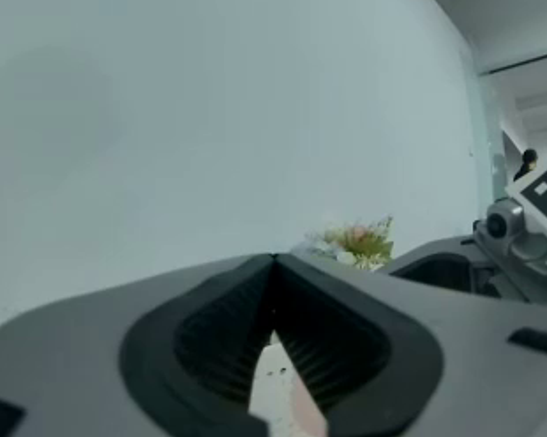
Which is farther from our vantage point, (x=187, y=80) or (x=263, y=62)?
(x=263, y=62)

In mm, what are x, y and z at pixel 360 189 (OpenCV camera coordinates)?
(241, -73, 724)

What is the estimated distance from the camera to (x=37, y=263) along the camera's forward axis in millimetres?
330

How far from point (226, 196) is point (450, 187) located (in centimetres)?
114.0

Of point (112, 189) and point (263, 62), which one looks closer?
point (112, 189)

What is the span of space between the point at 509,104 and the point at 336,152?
8.856ft

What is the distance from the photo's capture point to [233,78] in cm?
46.7

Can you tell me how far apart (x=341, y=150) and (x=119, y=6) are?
59.8 centimetres

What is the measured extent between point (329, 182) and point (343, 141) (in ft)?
0.402

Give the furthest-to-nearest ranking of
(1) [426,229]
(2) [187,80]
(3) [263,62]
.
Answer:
(1) [426,229], (3) [263,62], (2) [187,80]

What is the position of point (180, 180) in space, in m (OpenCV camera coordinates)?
(-0.158, -0.059, 0.440)

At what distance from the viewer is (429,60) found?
102.8cm

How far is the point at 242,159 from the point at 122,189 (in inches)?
8.80

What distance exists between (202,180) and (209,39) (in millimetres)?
278

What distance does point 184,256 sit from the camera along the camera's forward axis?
464 millimetres

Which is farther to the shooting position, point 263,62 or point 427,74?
point 427,74

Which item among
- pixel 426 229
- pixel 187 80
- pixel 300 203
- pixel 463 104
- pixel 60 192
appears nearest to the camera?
pixel 60 192

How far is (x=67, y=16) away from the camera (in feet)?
0.899

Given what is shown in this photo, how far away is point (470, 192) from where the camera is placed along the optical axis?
134.7 centimetres

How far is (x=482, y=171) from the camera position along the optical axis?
147.4 cm

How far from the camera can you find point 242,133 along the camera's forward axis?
1.623ft

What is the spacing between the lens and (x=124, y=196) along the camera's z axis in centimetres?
39.1

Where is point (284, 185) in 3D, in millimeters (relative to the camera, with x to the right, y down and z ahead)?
(25, -68, 568)
